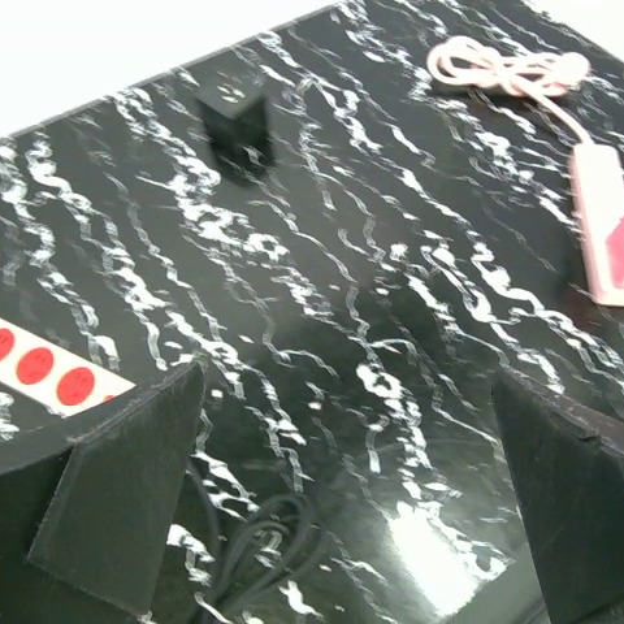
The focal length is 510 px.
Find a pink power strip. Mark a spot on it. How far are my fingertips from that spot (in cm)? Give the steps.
Where the fingertips would meet: pixel (347, 382), depth: about 14.9 cm
Pink power strip: pixel (21, 360), depth: about 44.0 cm
Ahead = object depth - fingertip depth = 44.0 - 14.9 = 29.1 cm
Right of the fingertips: about -29.0 cm
Down from the fingertips: about 1.9 cm
Total distance = sqrt(ahead^2 + right^2 + down^2) = sqrt(29.1^2 + (-29.0)^2 + 1.9^2) = 41.1 cm
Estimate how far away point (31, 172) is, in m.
0.585
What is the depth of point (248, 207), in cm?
56.4
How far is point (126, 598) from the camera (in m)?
0.102
